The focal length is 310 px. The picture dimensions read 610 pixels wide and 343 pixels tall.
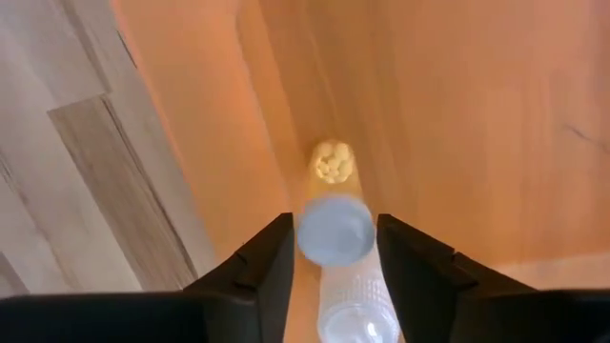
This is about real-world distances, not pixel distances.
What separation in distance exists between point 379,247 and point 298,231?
0.089 ft

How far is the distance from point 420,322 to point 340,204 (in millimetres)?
39

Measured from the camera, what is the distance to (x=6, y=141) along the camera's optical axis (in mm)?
140

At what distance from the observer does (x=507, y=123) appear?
0.128 meters

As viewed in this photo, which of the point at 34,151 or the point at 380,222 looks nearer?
the point at 380,222

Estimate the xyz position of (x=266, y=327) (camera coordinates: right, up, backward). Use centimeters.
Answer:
(-0.9, -3.4, -6.7)

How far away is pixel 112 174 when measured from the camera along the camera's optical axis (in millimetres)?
141

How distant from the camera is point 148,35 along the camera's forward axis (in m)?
0.124

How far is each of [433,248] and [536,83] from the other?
0.093 metres

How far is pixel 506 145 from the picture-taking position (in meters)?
0.130

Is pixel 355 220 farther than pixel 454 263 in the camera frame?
Yes

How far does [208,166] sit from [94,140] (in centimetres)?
5.0

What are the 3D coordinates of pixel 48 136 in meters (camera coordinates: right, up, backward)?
(-0.118, 0.016, -0.137)

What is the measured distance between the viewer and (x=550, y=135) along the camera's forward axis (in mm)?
129

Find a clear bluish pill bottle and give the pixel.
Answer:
(334,229)

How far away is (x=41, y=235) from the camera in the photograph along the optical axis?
0.510 feet

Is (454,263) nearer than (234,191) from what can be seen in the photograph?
Yes

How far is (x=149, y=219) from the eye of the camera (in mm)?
150
